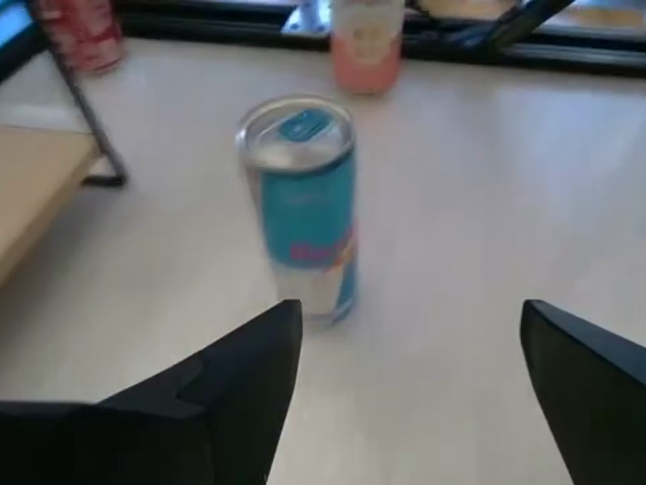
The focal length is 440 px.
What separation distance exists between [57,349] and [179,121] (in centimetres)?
22.7

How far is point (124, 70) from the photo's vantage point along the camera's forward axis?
479mm

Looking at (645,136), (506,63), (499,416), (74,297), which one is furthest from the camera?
(506,63)

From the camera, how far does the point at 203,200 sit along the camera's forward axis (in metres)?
0.353

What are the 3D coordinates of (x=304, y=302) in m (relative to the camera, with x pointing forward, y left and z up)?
(0.248, 0.010, -0.034)

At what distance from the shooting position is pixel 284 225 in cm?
19.9

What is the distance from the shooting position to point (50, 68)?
1.599 feet

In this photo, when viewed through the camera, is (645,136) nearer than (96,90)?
Yes

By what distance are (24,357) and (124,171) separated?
0.154 metres

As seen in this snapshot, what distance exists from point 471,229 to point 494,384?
0.118 metres

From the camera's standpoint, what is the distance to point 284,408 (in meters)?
0.098

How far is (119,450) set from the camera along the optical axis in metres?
0.049

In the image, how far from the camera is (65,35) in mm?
439

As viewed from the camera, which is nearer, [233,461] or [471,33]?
[233,461]

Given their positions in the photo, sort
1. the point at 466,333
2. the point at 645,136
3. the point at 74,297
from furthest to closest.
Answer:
1. the point at 645,136
2. the point at 74,297
3. the point at 466,333

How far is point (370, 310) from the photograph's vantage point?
28.3cm

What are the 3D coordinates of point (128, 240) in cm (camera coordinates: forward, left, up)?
(33.2, 14.2, 0.1)

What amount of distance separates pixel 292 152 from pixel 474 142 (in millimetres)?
252

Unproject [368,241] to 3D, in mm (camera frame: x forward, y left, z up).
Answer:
(317, -34, 0)

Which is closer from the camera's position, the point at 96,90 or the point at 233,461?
the point at 233,461

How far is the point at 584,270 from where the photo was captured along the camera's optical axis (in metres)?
0.290

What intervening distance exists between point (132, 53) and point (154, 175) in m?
0.211

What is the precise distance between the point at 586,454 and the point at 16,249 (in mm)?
312
